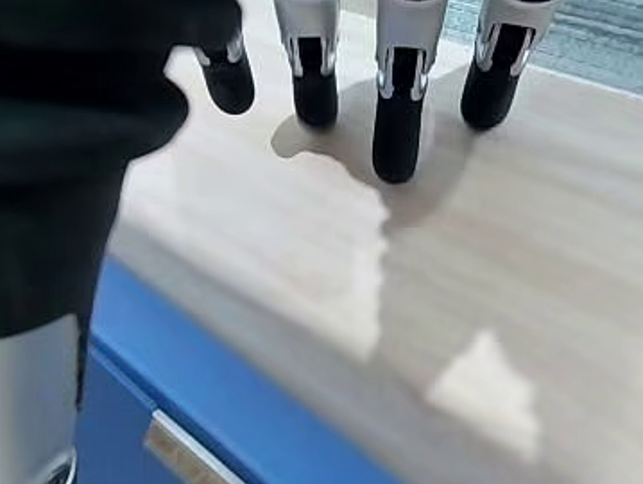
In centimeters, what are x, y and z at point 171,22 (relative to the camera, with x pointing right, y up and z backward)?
(-1.7, 2.4, -6.1)

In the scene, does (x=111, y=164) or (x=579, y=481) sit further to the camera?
(x=579, y=481)

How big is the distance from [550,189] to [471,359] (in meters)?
0.054

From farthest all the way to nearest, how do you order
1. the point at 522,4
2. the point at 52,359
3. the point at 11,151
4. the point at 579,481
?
the point at 579,481, the point at 522,4, the point at 52,359, the point at 11,151

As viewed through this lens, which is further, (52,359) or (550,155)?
(550,155)

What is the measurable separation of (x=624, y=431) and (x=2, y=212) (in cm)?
15.8

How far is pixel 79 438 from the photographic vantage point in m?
0.154

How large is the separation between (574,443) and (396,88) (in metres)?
0.109

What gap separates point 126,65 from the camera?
2.46 inches

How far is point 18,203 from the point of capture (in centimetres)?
6.2

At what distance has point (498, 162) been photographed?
0.577 feet

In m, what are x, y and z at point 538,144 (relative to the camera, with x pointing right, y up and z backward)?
(0.064, 0.029, -0.173)

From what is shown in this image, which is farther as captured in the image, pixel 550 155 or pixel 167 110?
pixel 550 155

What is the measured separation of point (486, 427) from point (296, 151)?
106 millimetres

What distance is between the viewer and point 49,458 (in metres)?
0.087

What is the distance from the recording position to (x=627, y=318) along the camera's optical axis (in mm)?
152

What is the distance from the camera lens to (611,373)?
15.3 centimetres

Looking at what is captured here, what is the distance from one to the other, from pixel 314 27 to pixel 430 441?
0.127 meters

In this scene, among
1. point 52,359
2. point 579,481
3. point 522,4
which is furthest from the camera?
point 579,481

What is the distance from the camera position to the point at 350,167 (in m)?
0.187

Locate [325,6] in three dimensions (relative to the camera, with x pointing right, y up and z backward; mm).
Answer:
(1, 63, -149)

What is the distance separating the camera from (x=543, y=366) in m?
0.158
